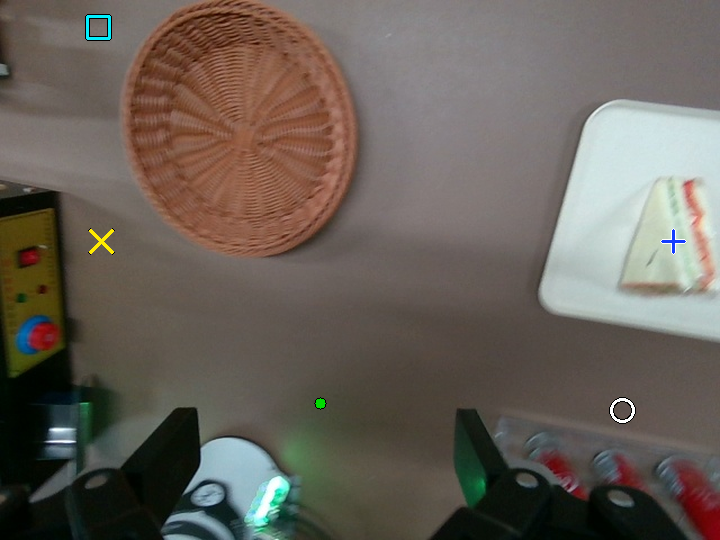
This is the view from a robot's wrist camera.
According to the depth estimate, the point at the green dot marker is 0.682 m from the camera.
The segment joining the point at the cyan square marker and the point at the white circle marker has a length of 0.872 m.
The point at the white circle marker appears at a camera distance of 0.616 m.
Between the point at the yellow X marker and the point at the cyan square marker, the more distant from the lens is the point at the yellow X marker.
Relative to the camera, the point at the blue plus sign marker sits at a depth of 0.537 m.
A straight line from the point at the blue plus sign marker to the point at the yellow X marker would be 0.782 m long.
